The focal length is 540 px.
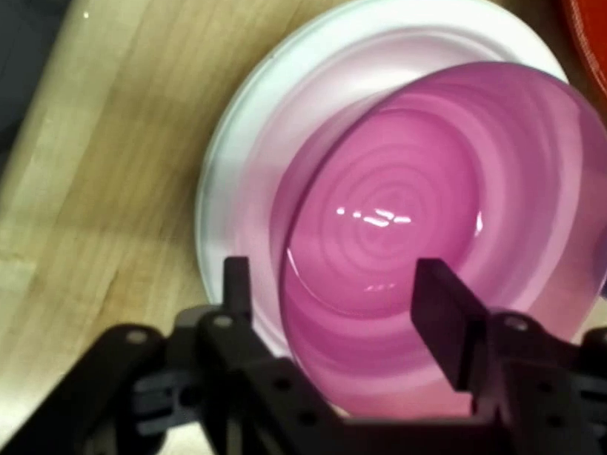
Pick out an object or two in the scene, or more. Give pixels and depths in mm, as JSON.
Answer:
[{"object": "bowl", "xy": [393, 165], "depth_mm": 210}]

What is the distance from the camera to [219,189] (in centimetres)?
17.5

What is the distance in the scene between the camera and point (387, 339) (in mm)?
226

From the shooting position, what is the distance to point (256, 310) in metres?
0.197

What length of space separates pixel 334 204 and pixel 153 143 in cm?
7.0

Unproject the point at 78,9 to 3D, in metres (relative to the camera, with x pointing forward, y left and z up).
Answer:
(0.164, 0.070, 0.069)

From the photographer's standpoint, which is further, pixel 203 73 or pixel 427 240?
pixel 427 240

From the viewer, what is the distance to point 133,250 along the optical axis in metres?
0.192

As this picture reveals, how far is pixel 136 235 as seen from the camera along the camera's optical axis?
7.49 inches

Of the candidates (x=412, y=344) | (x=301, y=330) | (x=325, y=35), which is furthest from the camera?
(x=412, y=344)

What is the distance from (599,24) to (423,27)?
69 mm

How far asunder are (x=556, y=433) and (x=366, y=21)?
5.19 inches

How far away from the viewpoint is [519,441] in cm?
8.4

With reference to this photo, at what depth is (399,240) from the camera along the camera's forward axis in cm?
22.1

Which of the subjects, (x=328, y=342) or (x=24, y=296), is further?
(x=328, y=342)

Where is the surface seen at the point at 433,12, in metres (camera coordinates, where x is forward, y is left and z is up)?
(0.182, -0.041, 0.069)

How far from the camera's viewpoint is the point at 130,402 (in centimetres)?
9.6
